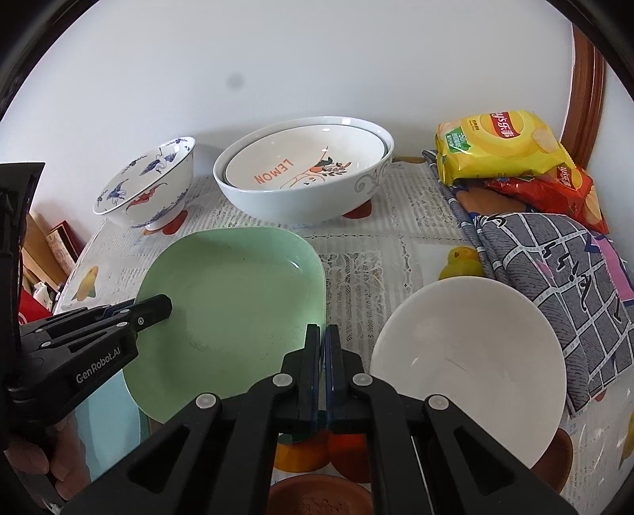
> Range to the point at <215, 97>?
[a] 394mm
[b] 274mm
[c] 567mm
b
> The point at <257, 430> nearer to the lens than the point at <457, 254>?
[a] No
[b] Yes
b
> Which is farther away in this picture, the point at <466, 136> or the point at <356, 176>?
[a] the point at <356, 176>
[b] the point at <466, 136>
b
> Can you estimate how far the point at <215, 97> is from the point at <466, 136>?
[a] 652mm
[b] 352mm
b
> Check if the point at <374, 129> is closer to camera than the point at <257, 364>.
[a] No
[b] Yes
a
> Please give distance of the point at <257, 364> from the point at <356, 176>.
[a] 621mm
[b] 157mm
[c] 312mm
b
